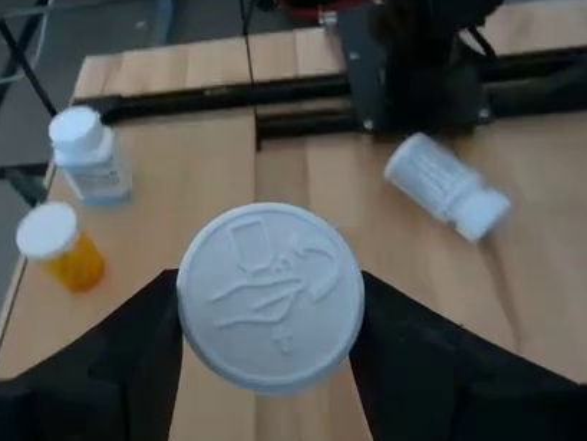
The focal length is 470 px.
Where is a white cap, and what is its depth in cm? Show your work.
Pixel: (270, 313)
Endpoints: (271, 203), (271, 394)
Size in the image = 394 - 203 = 191 px
Physical size ~ 3.8 cm
Distance = focal length * physical size / size in the image = 470 * 3.8 / 191 = 9.4 cm
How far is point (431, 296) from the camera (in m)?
0.37
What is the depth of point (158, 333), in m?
0.08
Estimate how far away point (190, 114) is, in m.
0.53
